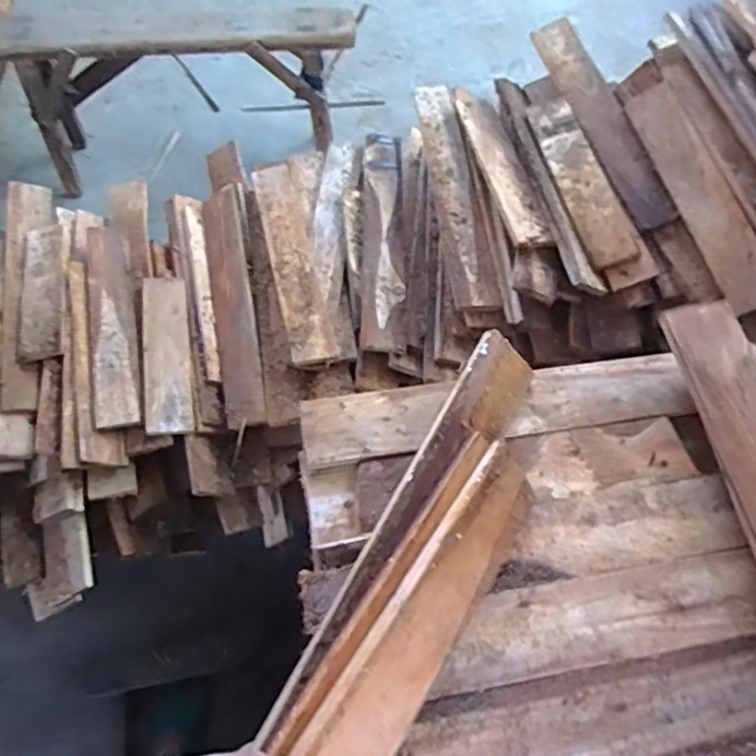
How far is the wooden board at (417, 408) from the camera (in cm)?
64.2
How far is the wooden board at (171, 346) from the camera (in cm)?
105.2
